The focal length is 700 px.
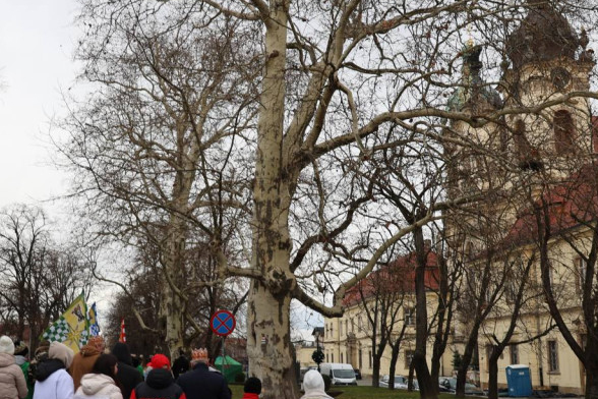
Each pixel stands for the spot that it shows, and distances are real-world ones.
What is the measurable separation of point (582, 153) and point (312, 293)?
8855mm

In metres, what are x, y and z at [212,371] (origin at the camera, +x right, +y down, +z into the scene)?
(-1.14, 2.26, 9.09)

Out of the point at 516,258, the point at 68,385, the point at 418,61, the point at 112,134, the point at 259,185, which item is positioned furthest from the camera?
the point at 516,258

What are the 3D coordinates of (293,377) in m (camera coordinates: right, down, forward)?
(-0.15, 4.82, 18.93)

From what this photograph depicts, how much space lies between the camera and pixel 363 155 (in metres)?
14.9

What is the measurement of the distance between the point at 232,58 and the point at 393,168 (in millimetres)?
5555

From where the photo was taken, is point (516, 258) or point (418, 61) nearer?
point (418, 61)

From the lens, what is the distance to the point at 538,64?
16.0 metres

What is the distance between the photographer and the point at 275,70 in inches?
756

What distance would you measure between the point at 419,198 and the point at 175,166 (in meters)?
10.3

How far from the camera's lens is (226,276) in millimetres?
18286

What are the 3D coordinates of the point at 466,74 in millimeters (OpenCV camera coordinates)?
(3698, -2759, 16572)

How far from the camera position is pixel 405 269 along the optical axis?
1056 inches

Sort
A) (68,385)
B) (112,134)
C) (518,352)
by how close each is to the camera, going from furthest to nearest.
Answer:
(518,352) → (112,134) → (68,385)

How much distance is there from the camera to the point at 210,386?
8.78 m

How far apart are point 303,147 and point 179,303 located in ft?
49.0

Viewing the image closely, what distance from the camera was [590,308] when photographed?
23.3 metres

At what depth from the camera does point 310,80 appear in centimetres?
1866

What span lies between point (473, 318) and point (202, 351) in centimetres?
2812

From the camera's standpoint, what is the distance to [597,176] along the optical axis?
1775 cm

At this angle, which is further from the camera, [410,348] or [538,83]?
[410,348]

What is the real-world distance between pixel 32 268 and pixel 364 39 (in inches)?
1372

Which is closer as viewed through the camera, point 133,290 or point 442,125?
point 442,125
